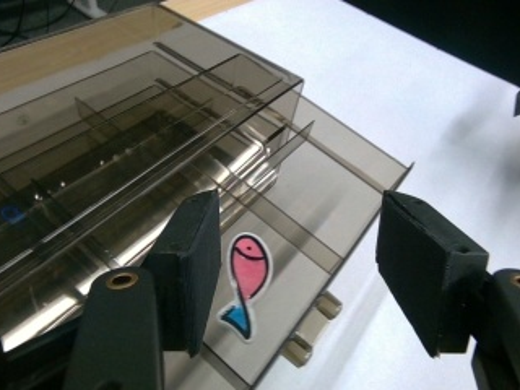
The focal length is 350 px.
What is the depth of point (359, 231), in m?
0.289
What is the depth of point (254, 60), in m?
0.226
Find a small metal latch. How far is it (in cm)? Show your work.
Location: (296, 350)
Edge pixels: (290, 361), (334, 298)
Size in pixels = √((334 − 290)² + (361 − 298)²) = 77 px
Real size ≈ 3.3 cm
Depth = focal length × real size ÷ size in pixels = 350 × 3.3 ÷ 77 = 15.0 cm
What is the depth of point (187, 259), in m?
0.072
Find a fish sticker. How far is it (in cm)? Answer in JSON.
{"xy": [249, 260], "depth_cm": 17.0}
